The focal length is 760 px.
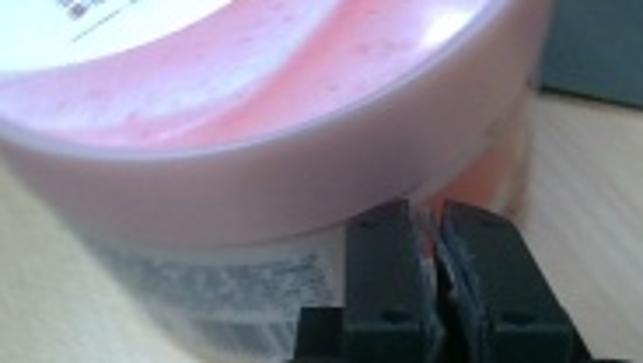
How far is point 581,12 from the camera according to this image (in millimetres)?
183

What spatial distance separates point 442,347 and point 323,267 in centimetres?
2.1

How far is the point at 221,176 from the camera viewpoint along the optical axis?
0.101 meters

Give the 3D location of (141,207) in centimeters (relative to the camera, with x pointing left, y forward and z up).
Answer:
(2.5, 10.8, -0.4)

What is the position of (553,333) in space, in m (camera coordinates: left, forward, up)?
(-0.024, 0.075, -0.015)

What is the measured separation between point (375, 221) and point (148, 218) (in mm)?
35

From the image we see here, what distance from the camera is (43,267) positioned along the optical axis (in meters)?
0.171

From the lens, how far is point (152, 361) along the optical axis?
0.152 metres

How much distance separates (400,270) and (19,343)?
0.107 metres

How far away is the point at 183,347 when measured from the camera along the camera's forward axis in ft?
0.493

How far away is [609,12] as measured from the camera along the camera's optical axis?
18.1cm

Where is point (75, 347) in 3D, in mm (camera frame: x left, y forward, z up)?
(51, 157, -35)

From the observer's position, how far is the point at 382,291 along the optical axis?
83 mm

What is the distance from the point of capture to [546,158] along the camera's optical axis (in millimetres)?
162

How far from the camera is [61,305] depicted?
0.538ft

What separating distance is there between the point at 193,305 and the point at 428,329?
0.049 metres
